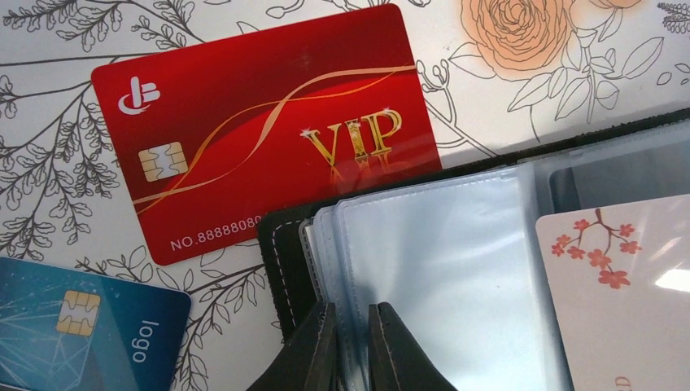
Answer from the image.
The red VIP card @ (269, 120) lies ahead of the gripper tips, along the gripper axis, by 0.025 metres.
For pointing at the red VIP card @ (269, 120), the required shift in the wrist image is up.
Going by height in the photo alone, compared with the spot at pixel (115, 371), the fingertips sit higher.
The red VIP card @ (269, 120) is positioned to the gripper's left.
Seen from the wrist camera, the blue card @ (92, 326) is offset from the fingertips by 0.068 metres to the left.
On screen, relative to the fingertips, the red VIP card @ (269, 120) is higher.
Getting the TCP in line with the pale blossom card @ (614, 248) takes 0.064 metres to the right and 0.023 metres up.
